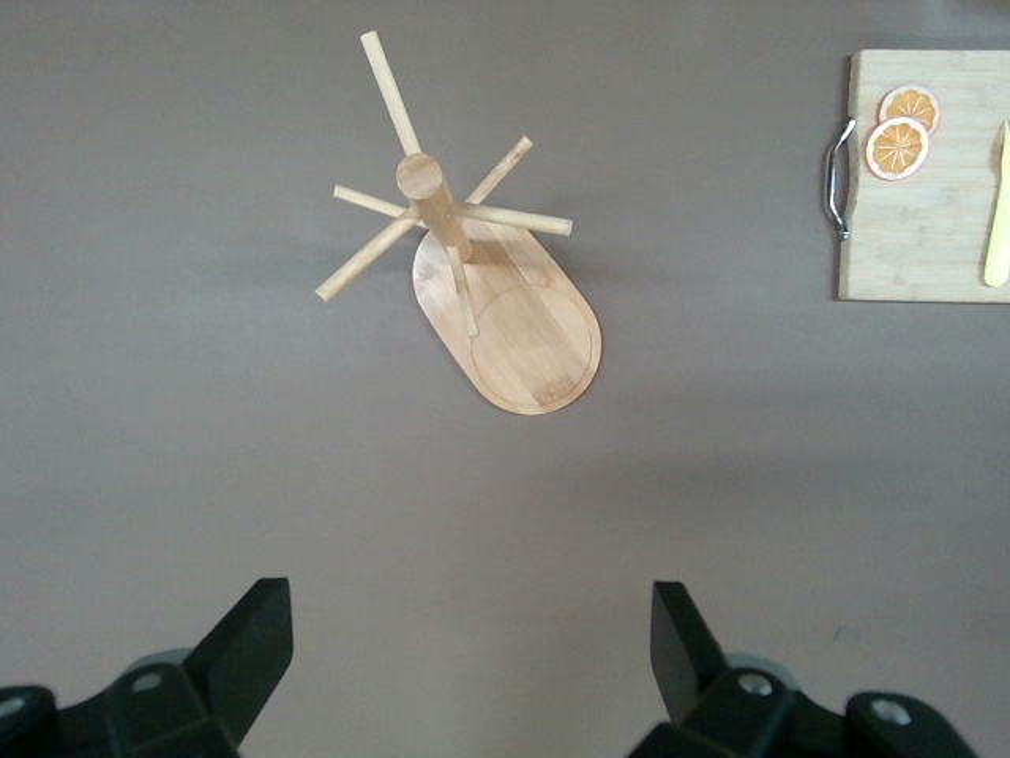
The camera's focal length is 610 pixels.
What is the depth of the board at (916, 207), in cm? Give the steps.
Real size ~ 24.0 cm
Edge pixels: (916, 51), (916, 302)
Apparent size = 302 - 51 = 251 px
Depth = focal length * real size / apparent size = 610 * 24.0 / 251 = 58.3 cm
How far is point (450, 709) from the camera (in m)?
0.649
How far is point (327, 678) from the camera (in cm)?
64.6
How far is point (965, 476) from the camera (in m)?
0.634
